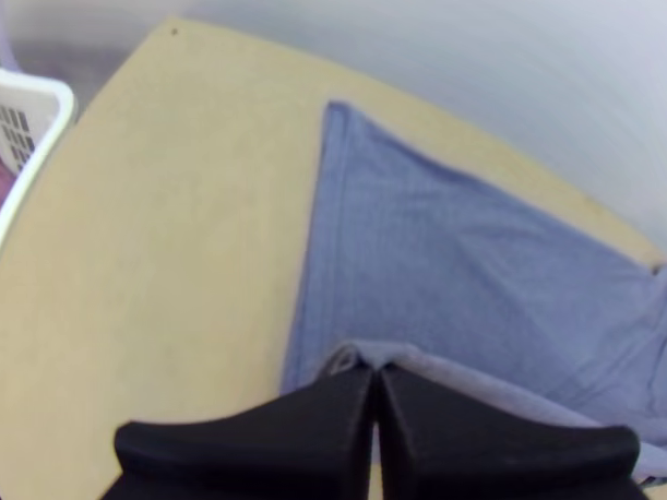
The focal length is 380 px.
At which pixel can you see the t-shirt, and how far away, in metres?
(467, 243), 0.332 metres

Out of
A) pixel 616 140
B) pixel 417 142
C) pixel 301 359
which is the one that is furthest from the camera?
pixel 616 140

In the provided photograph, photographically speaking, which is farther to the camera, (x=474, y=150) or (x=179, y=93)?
(x=474, y=150)

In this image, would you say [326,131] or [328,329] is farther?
[326,131]

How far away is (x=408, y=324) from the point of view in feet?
0.935

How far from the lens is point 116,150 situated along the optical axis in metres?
0.274

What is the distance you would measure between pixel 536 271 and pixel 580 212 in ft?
0.505

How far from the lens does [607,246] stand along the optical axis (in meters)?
0.403

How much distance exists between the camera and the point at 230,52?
347mm

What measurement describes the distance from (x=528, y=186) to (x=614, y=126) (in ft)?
0.652

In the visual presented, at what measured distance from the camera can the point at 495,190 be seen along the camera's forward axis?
367 mm

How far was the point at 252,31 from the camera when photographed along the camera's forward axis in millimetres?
432

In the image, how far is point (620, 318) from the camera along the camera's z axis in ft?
1.193

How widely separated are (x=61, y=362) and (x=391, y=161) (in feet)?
1.062

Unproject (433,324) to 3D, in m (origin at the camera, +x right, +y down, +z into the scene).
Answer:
(0.080, 0.060, 0.291)

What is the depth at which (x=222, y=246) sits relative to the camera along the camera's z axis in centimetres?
27.1

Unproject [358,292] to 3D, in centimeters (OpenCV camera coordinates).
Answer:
(1.9, 3.2, 28.5)

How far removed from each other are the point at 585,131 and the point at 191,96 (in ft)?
1.676
